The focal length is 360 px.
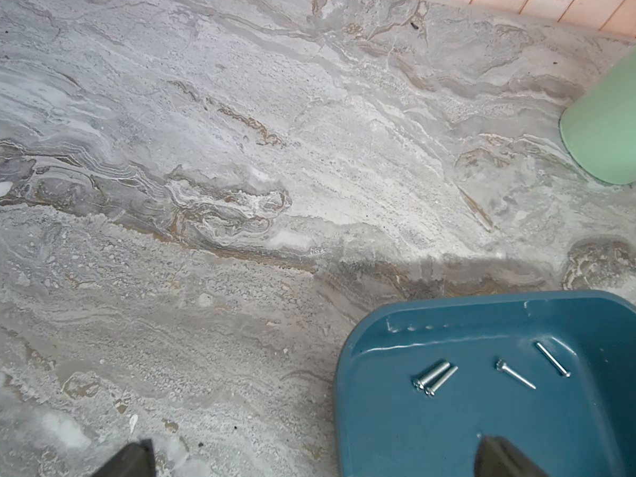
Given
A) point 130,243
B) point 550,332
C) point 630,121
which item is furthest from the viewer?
point 630,121

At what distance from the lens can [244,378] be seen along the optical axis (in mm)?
248

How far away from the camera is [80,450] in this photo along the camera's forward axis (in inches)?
8.48

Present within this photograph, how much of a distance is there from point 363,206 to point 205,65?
20.1 centimetres

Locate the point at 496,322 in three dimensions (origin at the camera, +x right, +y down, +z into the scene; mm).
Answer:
(142, 63, 283)

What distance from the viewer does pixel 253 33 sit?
0.378 metres

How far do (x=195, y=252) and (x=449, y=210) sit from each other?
22.9 cm

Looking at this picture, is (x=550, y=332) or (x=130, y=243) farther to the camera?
(x=550, y=332)

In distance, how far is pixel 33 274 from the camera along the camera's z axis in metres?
0.249

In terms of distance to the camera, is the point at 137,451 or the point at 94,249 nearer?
the point at 137,451

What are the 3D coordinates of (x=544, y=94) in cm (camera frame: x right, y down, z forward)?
(26.5, -15.8, 42.6)

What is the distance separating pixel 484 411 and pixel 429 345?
0.059 meters

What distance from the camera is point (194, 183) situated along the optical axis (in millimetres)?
299

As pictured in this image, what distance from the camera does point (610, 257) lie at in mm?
350

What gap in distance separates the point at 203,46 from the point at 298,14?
0.374 ft

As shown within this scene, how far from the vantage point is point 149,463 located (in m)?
0.089

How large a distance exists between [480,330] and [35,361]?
1.059 feet

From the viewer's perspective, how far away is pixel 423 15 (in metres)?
0.439

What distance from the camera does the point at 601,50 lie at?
48.1 centimetres

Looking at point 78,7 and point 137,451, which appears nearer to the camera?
point 137,451

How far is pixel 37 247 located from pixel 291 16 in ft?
1.060

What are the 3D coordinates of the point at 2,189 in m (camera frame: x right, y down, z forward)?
(-0.239, -0.035, 0.269)

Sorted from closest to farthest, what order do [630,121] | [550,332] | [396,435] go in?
[396,435], [550,332], [630,121]
